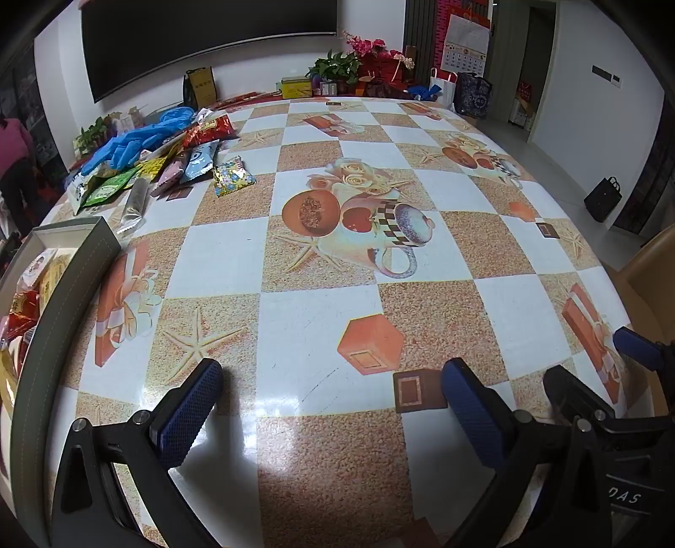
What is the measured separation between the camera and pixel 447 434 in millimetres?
92

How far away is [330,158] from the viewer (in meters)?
0.228

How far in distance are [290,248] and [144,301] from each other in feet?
0.334

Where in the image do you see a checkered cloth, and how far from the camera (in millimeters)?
(338,295), 136 millimeters

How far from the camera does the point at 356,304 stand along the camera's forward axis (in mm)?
133

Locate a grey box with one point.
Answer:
(63,270)

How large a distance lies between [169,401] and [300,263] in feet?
0.337

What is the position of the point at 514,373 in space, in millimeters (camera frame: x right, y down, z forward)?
(98, 47, 106)

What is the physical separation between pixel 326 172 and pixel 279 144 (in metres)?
0.091

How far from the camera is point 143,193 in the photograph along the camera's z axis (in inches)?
7.61

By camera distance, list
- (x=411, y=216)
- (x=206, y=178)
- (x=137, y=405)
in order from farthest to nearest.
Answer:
(x=206, y=178)
(x=411, y=216)
(x=137, y=405)

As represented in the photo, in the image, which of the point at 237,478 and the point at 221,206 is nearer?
the point at 237,478

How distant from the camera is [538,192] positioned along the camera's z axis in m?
0.208

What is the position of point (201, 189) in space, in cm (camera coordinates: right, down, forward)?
(-11.8, -8.8, 20.2)

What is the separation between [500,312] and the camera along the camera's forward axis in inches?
5.03

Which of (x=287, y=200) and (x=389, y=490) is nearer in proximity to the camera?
(x=389, y=490)

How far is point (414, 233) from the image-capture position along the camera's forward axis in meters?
0.164

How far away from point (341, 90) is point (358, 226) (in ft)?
4.262

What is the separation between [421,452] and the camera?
0.088m
